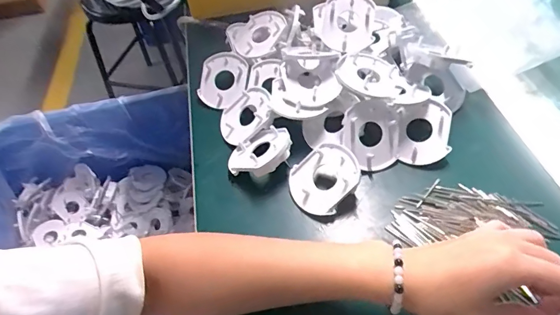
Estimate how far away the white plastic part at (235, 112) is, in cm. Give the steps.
Edges: (220, 129), (270, 95)
Real size ~ 6.7 cm
Size in the image = sqrt((270 - 220)**2 + (129 - 95)**2) = 60 px
Focal length ~ 390 px
Depth = focal length * real size / size in the image = 390 * 6.7 / 60 = 43.5 cm
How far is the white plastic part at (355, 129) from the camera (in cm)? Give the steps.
Edges: (370, 99), (370, 171)
Real size ~ 7.4 cm
Size in the image = 171 - 99 = 72 px
Depth = focal length * real size / size in the image = 390 * 7.4 / 72 = 40.1 cm
